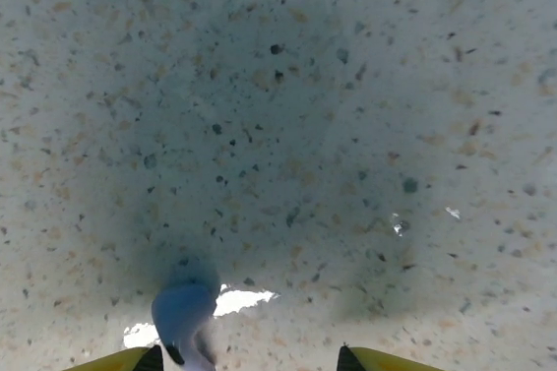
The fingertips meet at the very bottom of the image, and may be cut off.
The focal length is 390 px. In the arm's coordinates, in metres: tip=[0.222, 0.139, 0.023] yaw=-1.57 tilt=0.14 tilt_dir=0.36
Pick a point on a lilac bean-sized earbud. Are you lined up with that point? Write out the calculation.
Lilac bean-sized earbud: pixel (184, 309)
Where the gripper would land: (251, 332)
Gap right in the picture ≈ -0.017 m
Gap up in the picture ≈ 0.012 m
Picture right, in the arm's axes = (cos(yaw), sin(yaw)) = (cos(-1.57), sin(-1.57)) = (0.001, -1.000)
Picture up, in the arm's axes = (-sin(yaw), cos(yaw)) = (1.000, 0.001)
Move = gap right × picture right + gap up × picture up = -0.017 × (0.001, -1.000) + 0.012 × (1.000, 0.001) = (0.012, 0.017) m
New position = tip + move = (0.222, 0.139) + (0.012, 0.017) = (0.234, 0.156) m
Distance to move = √(0.012² + 0.017²) = 0.021 m
Lined up (within 0.02 m)? 0.021 ≥ 0.02, so no
